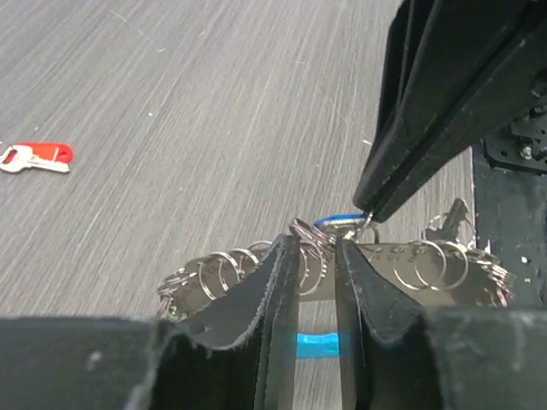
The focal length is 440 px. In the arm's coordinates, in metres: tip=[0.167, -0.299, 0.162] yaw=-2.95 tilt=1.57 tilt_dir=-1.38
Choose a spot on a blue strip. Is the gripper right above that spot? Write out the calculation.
Blue strip: pixel (323, 345)
Where the gripper would land: (310, 301)
Offset right in the picture ≈ 0.012 m
Offset up in the picture ≈ 0.016 m, after correcting for the viewing angle (in raw pixels, the point is below the landing spot)
Picture right, in the arm's axes = (cos(yaw), sin(yaw)) = (cos(-2.95), sin(-2.95)) = (-0.982, -0.190)
Picture up, in the arm's axes = (-sin(yaw), cos(yaw)) = (0.190, -0.982)
Move = offset right × picture right + offset up × picture up = 0.012 × (-0.982, -0.190) + 0.016 × (0.190, -0.982) = (-0.009, -0.018) m
Target = tip + move = (0.167, -0.299) + (-0.009, -0.018) = (0.158, -0.317) m
Length of the move = √((-0.009)² + (-0.018)²) = 0.02012 m
Lined up (within 0.02 m)? 0.02012 ≥ 0.02, so no
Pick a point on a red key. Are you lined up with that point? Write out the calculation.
Red key: pixel (47, 150)
Where the gripper would land: (310, 301)
Offset right in the picture ≈ -0.206 m
Offset up in the picture ≈ 0.164 m
Picture right, in the arm's axes = (cos(yaw), sin(yaw)) = (cos(-2.95), sin(-2.95)) = (-0.982, -0.190)
Picture up, in the arm's axes = (-sin(yaw), cos(yaw)) = (0.190, -0.982)
Move = offset right × picture right + offset up × picture up = -0.206 × (-0.982, -0.190) + 0.164 × (0.190, -0.982) = (0.233, -0.122) m
Target = tip + move = (0.167, -0.299) + (0.233, -0.122) = (0.400, -0.421) m
Length of the move = √(0.233² + (-0.122)²) = 0.263 m
Lined up (within 0.02 m)? 0.263 ≥ 0.02, so no
